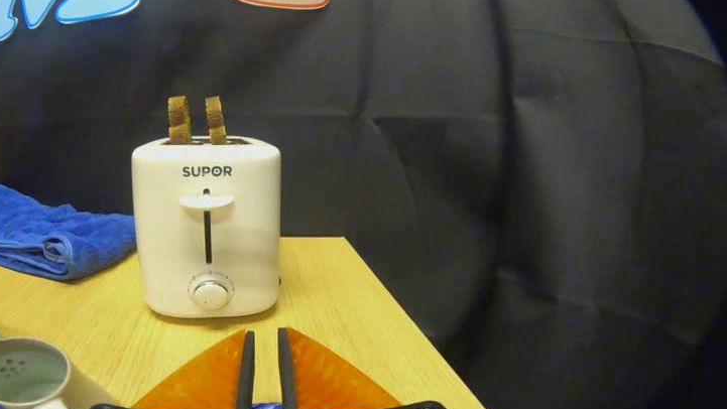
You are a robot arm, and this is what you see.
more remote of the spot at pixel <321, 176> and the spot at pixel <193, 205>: the spot at pixel <321, 176>
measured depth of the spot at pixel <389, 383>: 19.6 cm
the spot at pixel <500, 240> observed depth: 42.3 cm
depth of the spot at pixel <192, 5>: 33.5 cm
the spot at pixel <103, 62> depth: 30.0 cm
